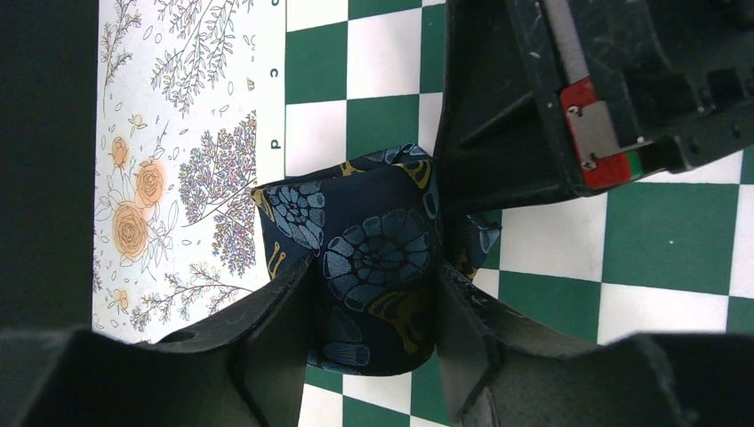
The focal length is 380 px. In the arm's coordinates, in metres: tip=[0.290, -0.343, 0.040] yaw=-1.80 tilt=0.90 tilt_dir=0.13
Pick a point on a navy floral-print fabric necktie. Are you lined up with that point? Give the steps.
Navy floral-print fabric necktie: at (352, 213)
Going straight down, the gripper lands at: (373, 265)
Error right in the picture ≈ 0.006 m, after correcting for the viewing angle (in raw pixels, the point is left of the landing spot)
Error up in the picture ≈ 0.021 m
Picture right, in the arm's axes = (cos(yaw), sin(yaw)) = (cos(-1.80), sin(-1.80)) = (-0.227, -0.974)
Picture up, in the arm's axes = (-sin(yaw), cos(yaw)) = (0.974, -0.227)
Move = error right · picture right + error up · picture up = 0.006 · (-0.227, -0.974) + 0.021 · (0.974, -0.227) = (0.019, -0.011) m
Goal = tip + move = (0.290, -0.343) + (0.019, -0.011) = (0.309, -0.354) m
Distance to move = √(0.019² + (-0.011)²) = 0.022 m
Lined up (within 0.02 m)? 0.022 ≥ 0.02, so no
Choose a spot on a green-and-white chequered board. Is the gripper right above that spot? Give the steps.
Green-and-white chequered board: at (619, 262)
Going straight down, the gripper lands at: (373, 265)
Error right in the picture ≈ 0.087 m
Error up in the picture ≈ 0.003 m
Picture right, in the arm's axes = (cos(yaw), sin(yaw)) = (cos(-1.80), sin(-1.80)) = (-0.227, -0.974)
Picture up, in the arm's axes = (-sin(yaw), cos(yaw)) = (0.974, -0.227)
Move = error right · picture right + error up · picture up = 0.087 · (-0.227, -0.974) + 0.003 · (0.974, -0.227) = (-0.017, -0.085) m
Goal = tip + move = (0.290, -0.343) + (-0.017, -0.085) = (0.273, -0.428) m
Distance to move = √((-0.017)² + (-0.085)²) = 0.087 m
Lined up (within 0.02 m)? 0.087 ≥ 0.02, so no
